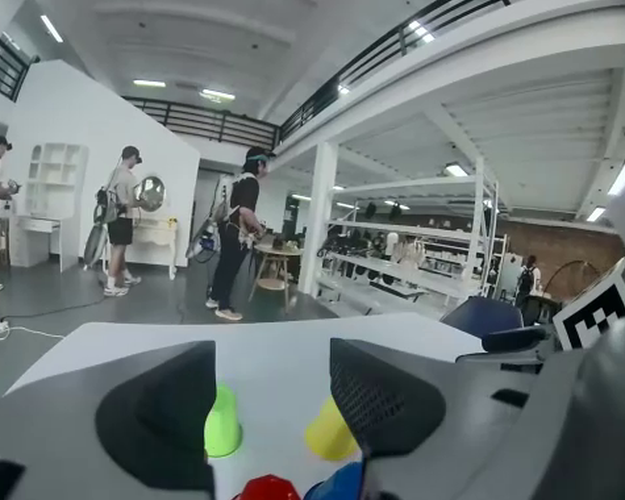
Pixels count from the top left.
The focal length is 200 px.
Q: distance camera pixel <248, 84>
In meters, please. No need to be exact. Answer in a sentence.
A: The depth is 5.6 metres.
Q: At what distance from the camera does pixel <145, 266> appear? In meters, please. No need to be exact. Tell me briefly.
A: About 2.7 metres from the camera.
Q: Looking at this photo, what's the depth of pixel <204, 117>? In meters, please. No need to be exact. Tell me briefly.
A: Around 3.9 metres.
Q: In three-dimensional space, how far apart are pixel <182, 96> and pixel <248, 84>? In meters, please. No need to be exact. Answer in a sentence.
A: I'd say 2.6 metres.
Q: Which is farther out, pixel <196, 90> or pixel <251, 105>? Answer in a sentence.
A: It would be pixel <251, 105>.
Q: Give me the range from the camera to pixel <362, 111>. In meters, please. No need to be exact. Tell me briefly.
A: 2.2 metres.
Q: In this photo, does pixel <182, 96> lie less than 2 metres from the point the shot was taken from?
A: No.
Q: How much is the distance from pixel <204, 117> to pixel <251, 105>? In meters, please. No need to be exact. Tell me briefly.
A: Best guess: 3.9 metres.
